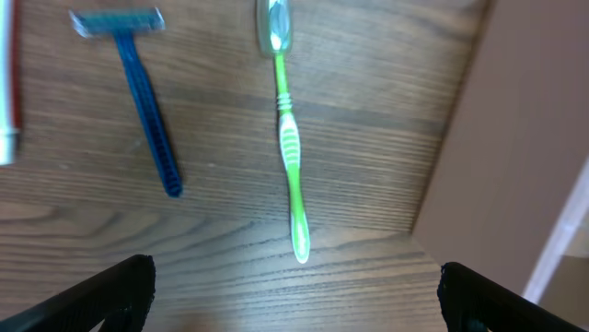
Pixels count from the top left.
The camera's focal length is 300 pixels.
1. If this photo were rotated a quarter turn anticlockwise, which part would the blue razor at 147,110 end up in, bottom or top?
bottom
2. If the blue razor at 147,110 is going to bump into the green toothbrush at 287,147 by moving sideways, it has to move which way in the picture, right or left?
right
